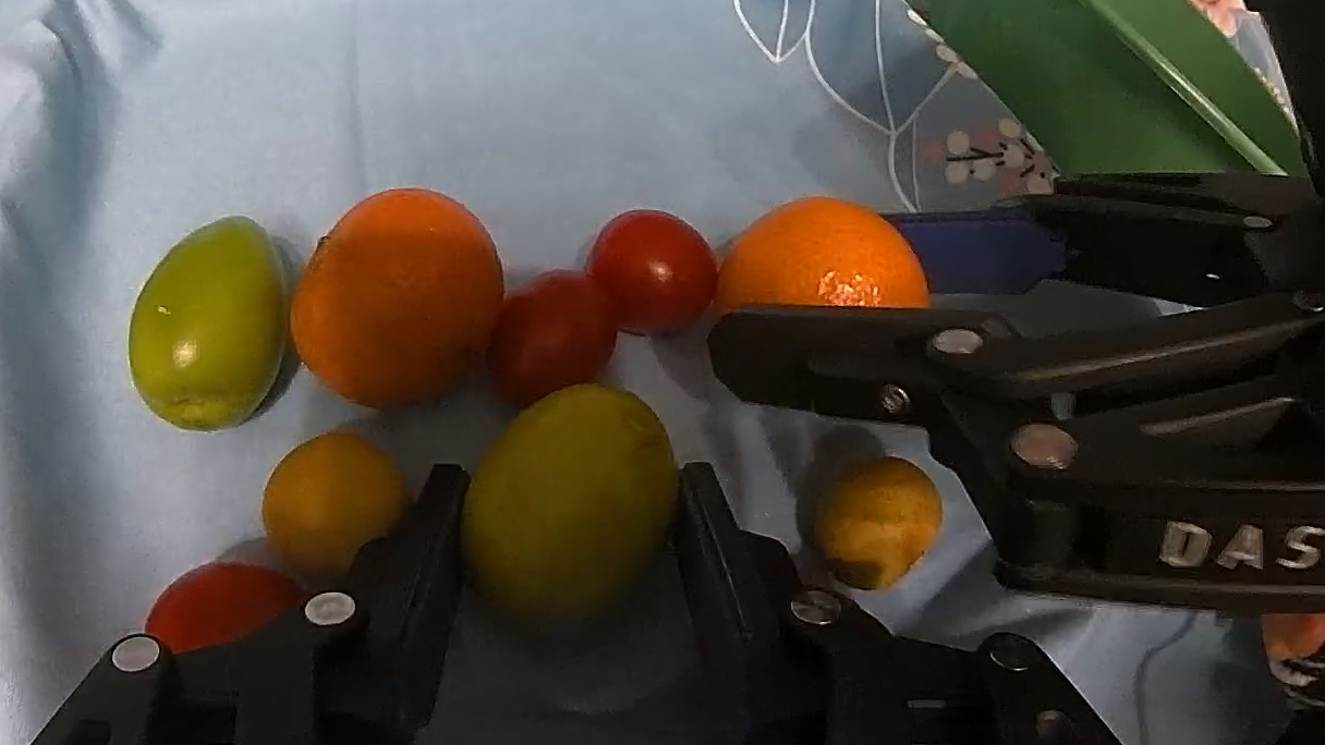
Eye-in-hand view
**Question:** Were the red cherry tomato at (649, 264) swapped with the green fruit at (208, 317), would the red cherry tomato at (649, 264) move toward the right side of the frame?
**Answer:** no

**Question:** Approaching the green fruit at (208, 317) to sweep it over to the red cherry tomato at (649, 264): come at it from the left or right, in camera terms?
**Answer:** left

**Question:** Which way should the gripper drift, right or left, to bump into the green bowl at (1116, 72)?
**Answer:** right

